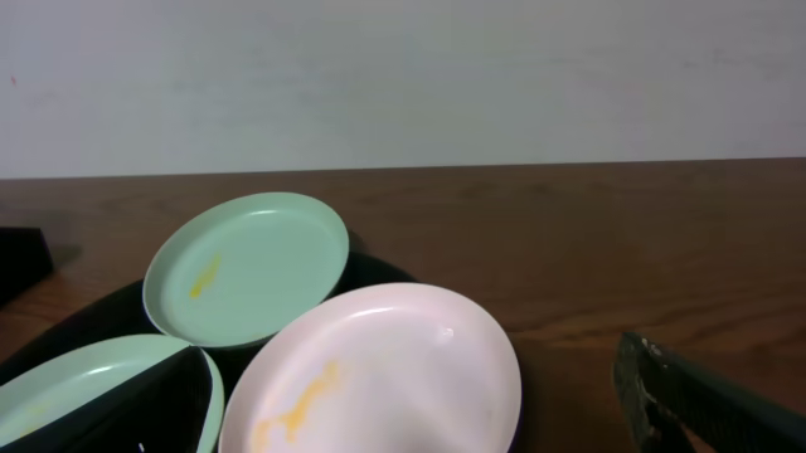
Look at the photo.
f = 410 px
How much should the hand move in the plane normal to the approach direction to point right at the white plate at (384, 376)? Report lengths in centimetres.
left: 1.1 cm, down: 13.5 cm

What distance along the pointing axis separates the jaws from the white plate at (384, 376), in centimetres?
about 13.5 cm

